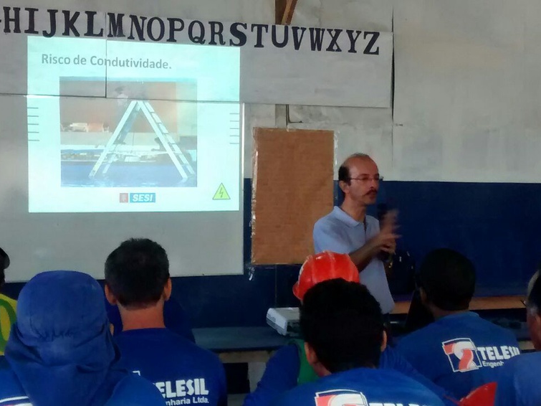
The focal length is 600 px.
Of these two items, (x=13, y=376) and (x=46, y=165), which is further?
(x=46, y=165)

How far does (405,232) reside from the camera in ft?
13.8

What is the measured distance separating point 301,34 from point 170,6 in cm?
85

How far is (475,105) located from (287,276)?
1.83m

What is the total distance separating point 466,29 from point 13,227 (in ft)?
10.9

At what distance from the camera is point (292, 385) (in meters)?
1.49

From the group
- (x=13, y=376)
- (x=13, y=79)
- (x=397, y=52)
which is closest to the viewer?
(x=13, y=376)

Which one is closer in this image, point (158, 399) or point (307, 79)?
point (158, 399)

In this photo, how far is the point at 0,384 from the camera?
3.62 ft

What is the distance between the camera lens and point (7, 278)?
3.44m

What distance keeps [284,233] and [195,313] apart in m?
0.77

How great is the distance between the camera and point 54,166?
138 inches

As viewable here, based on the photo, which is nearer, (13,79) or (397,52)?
(13,79)

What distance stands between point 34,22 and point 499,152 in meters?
3.23

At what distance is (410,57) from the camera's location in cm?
422

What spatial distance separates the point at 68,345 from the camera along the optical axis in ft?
3.54

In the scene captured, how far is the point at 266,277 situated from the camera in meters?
3.96

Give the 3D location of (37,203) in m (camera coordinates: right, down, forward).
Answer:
(-1.37, 0.00, 3.49)

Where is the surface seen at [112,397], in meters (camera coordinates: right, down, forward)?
(-0.29, 0.36, 1.10)

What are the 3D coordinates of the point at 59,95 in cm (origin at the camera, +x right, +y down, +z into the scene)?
(-125, -63, 351)

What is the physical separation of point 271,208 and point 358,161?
0.94 m

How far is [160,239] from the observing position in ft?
12.2

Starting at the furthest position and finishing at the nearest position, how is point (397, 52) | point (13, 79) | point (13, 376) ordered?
point (397, 52), point (13, 79), point (13, 376)
